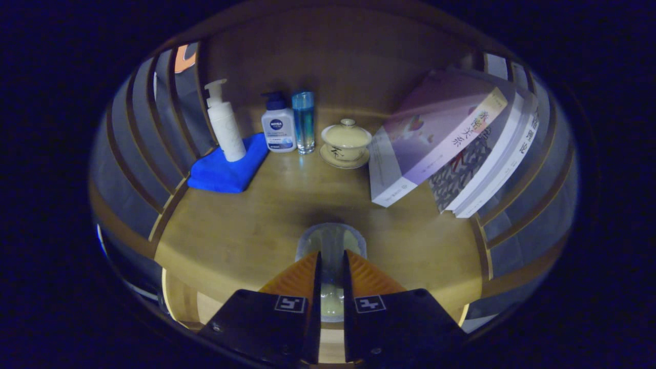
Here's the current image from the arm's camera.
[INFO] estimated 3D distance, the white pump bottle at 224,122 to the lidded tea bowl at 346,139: 20 cm
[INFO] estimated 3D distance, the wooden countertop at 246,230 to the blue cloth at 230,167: 13 cm
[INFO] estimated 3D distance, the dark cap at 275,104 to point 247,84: 9 cm
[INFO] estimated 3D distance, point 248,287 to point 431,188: 32 cm
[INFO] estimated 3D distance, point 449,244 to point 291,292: 22 cm
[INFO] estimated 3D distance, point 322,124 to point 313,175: 11 cm
